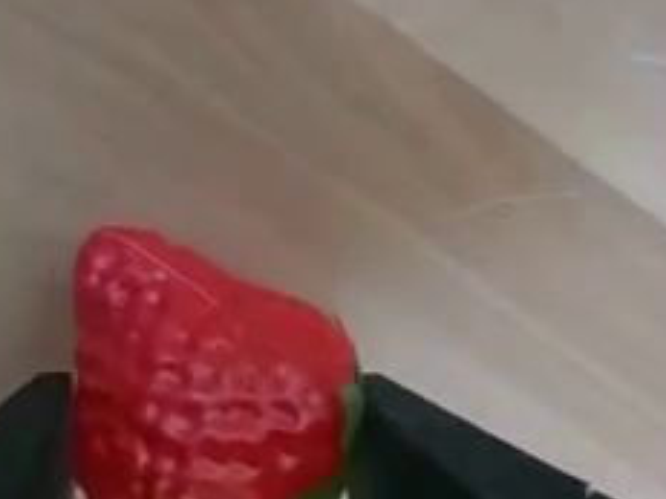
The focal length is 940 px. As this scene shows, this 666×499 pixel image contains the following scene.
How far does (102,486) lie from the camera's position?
0.307 feet

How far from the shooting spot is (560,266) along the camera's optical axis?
0.122 meters

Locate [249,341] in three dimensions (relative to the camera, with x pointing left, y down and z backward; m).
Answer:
(0.009, 0.009, -0.095)

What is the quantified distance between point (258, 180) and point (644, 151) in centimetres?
4.5

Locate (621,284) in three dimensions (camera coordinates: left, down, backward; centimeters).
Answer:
(-3.4, 0.4, -12.5)

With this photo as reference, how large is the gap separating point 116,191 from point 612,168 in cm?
5.8

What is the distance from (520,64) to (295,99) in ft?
0.083

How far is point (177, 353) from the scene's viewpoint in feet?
0.304

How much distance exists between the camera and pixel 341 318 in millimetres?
118

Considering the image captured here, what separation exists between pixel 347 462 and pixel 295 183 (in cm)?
3.2

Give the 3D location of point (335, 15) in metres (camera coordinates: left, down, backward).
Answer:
(0.000, -0.025, -0.103)

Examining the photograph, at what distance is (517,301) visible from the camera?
0.123 m

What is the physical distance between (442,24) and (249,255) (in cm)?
3.3

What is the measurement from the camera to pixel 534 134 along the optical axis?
0.114m

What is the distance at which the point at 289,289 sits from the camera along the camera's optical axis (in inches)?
4.52

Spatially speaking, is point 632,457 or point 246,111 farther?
point 632,457

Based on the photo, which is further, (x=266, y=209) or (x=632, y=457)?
(x=632, y=457)

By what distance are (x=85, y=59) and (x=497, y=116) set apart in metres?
0.047

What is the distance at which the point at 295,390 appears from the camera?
95mm

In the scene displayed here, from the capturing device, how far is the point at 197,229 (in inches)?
4.29

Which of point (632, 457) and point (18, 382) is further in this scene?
point (632, 457)
